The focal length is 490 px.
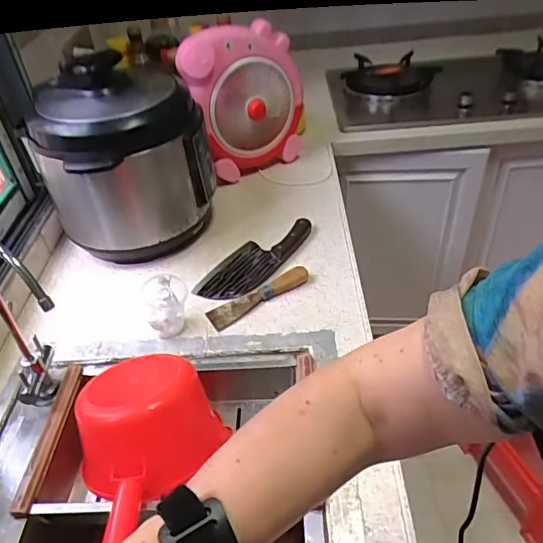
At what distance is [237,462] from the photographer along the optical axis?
0.282m

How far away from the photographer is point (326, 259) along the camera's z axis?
87.8 cm

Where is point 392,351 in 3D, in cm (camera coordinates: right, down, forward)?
(7.3, 4.8, 29.8)

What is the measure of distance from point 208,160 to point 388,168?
2.076ft

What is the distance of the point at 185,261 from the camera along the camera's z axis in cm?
87.5

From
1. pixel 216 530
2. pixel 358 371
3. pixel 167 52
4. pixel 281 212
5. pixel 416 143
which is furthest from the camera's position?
pixel 416 143

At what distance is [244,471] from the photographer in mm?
280

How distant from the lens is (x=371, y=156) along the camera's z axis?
1348mm

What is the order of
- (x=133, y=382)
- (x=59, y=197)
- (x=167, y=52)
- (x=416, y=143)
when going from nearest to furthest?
1. (x=133, y=382)
2. (x=59, y=197)
3. (x=167, y=52)
4. (x=416, y=143)

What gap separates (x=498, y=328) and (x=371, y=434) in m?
0.103

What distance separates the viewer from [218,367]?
2.278ft

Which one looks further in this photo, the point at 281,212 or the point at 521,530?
the point at 521,530

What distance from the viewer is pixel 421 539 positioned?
4.009 ft

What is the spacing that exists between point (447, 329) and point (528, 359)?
1.73 inches

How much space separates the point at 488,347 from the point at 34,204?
0.948m

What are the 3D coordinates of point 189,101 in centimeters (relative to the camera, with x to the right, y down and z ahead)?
(-13.9, -28.8, 83.7)

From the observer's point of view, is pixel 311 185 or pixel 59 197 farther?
pixel 311 185

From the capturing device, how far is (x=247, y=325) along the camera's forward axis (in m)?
0.757

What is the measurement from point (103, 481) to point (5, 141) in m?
0.681

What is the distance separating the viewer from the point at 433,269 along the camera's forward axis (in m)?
1.480

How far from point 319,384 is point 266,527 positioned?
3.40 inches

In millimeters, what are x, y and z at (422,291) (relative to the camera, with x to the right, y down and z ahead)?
(473, 64, 1543)

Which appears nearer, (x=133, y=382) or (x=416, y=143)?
(x=133, y=382)
